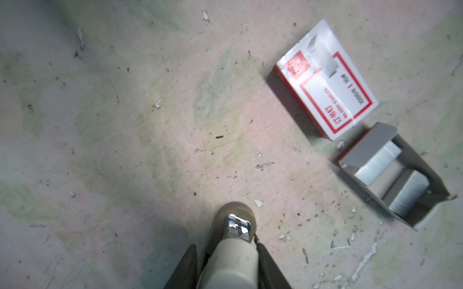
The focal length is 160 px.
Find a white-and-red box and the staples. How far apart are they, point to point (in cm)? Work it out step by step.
White-and-red box: at (325, 80), depth ≈ 8.7 cm
Staples: at (378, 162), depth ≈ 10.0 cm
Offset across the image ≈ 5.8 cm
Depth offset = 10.0 - 8.7 = 1.3 cm
Total distance = √(offset across the image² + depth offset²) = √(5.8² + 1.3²) = 5.9 cm
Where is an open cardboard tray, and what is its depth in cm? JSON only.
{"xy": [360, 147], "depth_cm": 9.7}
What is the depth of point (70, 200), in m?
0.12
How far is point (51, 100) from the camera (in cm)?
10.8
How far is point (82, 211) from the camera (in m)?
0.12
